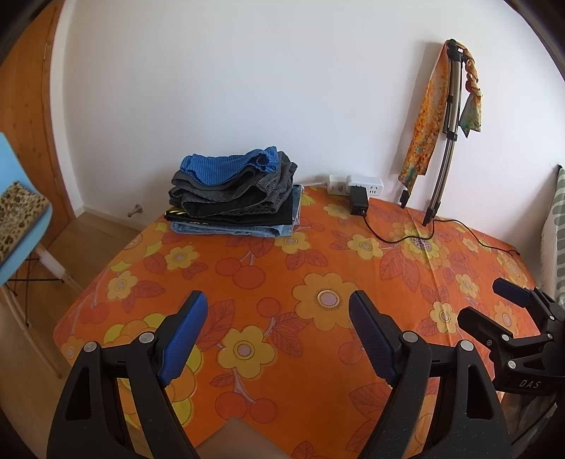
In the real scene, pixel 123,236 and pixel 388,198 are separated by 1.112 m, point to point.
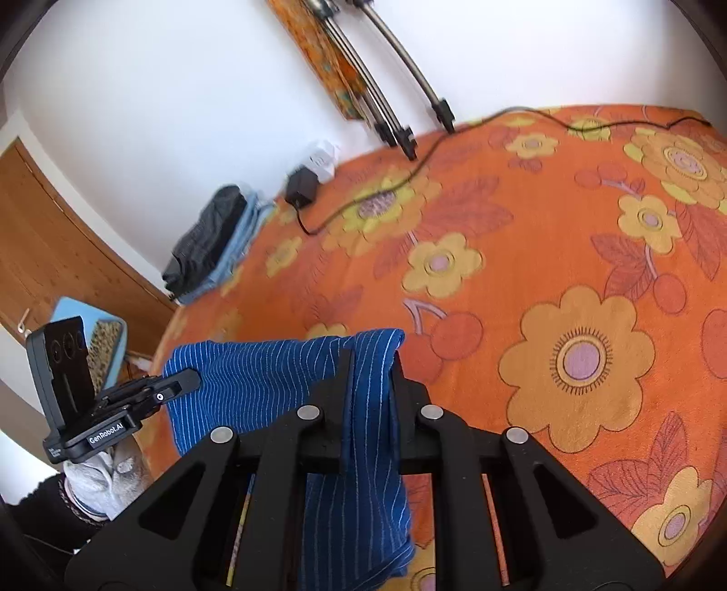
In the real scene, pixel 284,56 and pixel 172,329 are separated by 0.614 m, point to point.
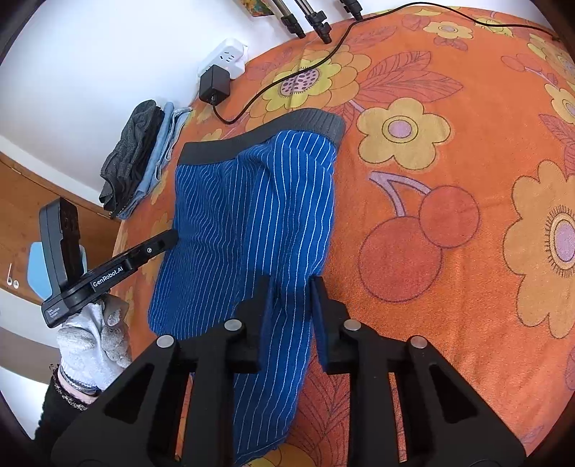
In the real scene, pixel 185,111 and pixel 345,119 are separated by 0.414 m, point to point.
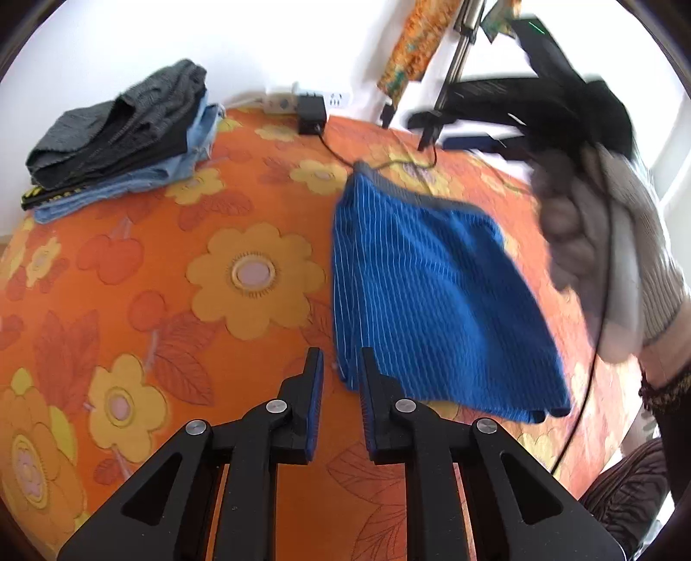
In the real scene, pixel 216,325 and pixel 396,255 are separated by 0.144 m, point to point.
